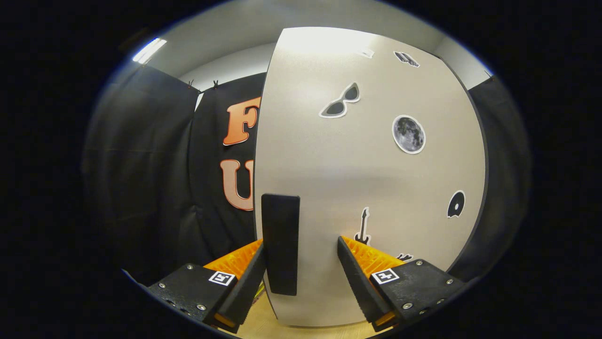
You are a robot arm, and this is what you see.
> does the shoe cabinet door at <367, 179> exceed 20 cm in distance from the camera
No
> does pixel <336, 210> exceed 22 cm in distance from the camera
No
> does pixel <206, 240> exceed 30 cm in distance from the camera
Yes
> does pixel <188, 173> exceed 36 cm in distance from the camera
Yes
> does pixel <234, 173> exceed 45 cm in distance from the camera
Yes
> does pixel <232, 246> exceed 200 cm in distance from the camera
No
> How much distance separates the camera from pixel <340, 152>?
Roughly 14.7 cm
